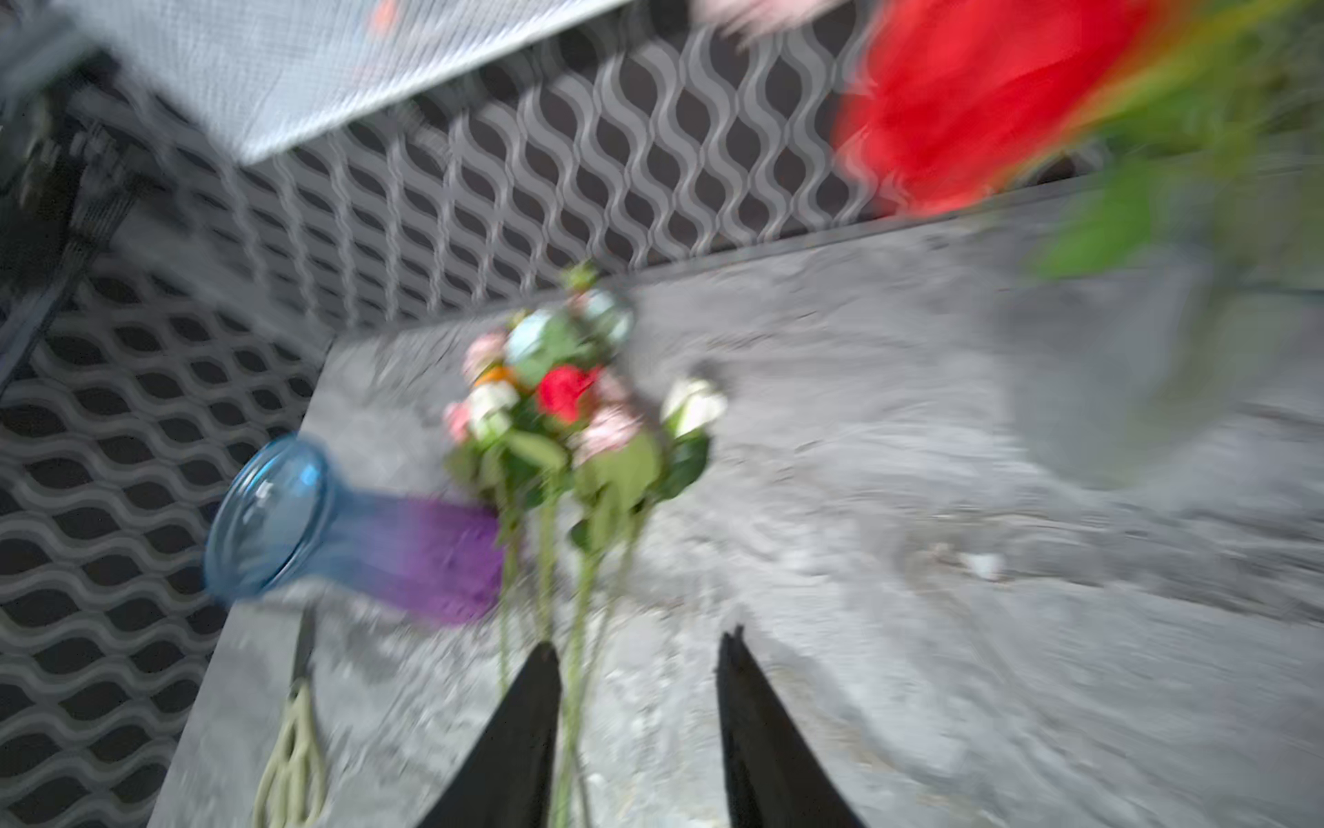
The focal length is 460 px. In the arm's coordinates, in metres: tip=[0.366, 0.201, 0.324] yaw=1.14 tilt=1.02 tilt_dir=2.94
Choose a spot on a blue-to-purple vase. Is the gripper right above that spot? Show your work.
Blue-to-purple vase: pixel (411, 550)
Spot straight below the gripper: (778, 676)
Error right in the image: about -0.253 m
Error up in the image: about 0.083 m
Image right, in the arm's axes = (cos(yaw), sin(yaw)) = (cos(1.14), sin(1.14)) = (0.418, 0.909)
Image up, in the arm's axes = (-sin(yaw), cos(yaw)) = (-0.909, 0.418)
Move = error right * image right + error up * image up = -0.253 * (0.418, 0.909) + 0.083 * (-0.909, 0.418) = (-0.181, -0.195) m
New position = tip + move = (0.366, 0.201) + (-0.181, -0.195) = (0.185, 0.006) m
Distance to move = sqrt((-0.181)^2 + (-0.195)^2) = 0.266 m
Lined up (within 0.02 m)? 0.266 >= 0.02, so no
